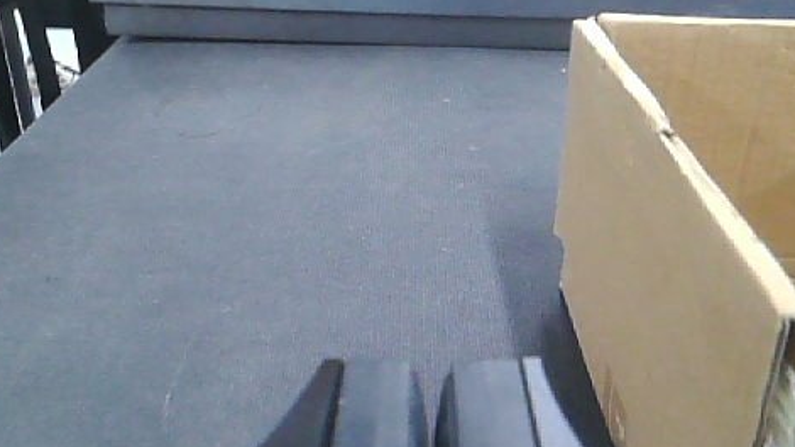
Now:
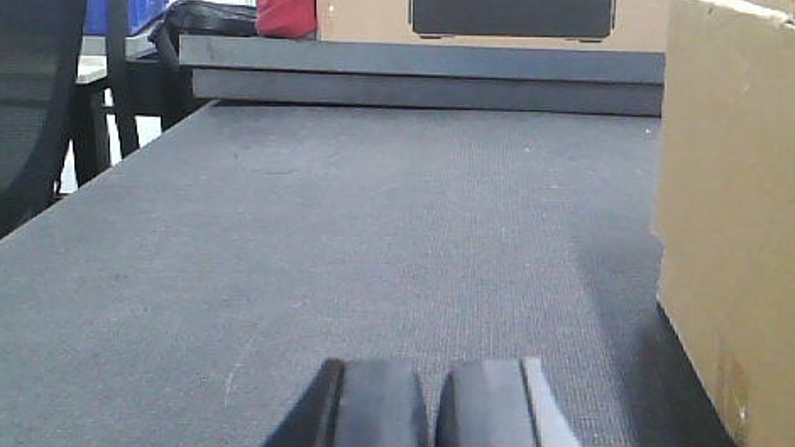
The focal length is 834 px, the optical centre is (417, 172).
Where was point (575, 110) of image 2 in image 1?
[494, 45]
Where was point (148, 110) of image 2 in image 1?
[58, 21]
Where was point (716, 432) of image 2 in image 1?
[599, 436]
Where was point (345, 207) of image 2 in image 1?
[269, 181]
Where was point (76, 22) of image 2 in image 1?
out of view
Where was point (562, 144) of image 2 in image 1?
[480, 90]
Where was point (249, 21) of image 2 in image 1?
out of view
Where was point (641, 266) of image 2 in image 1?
[547, 246]
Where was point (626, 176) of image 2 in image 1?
[539, 132]
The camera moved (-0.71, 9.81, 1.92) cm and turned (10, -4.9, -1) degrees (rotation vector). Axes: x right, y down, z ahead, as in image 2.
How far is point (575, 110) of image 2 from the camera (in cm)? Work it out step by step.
Match in image 1: (494, 45)
Lens distortion: small
With the camera's turn undone = (494, 45) rotated by (-10, 4.9, 1) degrees = (567, 193)
Disparity in y = 193 - 110 = 83 px
Pixels from centre = 193 - 172 = 21 px
Depth = (focal length * move down - pixels from centre * move ahead) / disparity = (834 * 9.81 - 21 * 1.92) / 83 = (8181.54 - 40.32) / 83 = 8141.22 / 83 = 98.1 cm
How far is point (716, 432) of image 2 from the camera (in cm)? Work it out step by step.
Match in image 1: (599, 436)
Lens distortion: small
With the camera's turn undone = (599, 436) rotated by (-10, 4.9, 1) degrees = (686, 620)
Disparity in y = 620 - 432 = 188 px
Pixels from centre = 620 - 172 = 448 px
Depth = (focal length * move down - pixels from centre * move ahead) / disparity = (834 * 9.81 - 448 * 1.92) / 188 = (8181.54 - 860.16) / 188 = 7321.38 / 188 = 38.9 cm
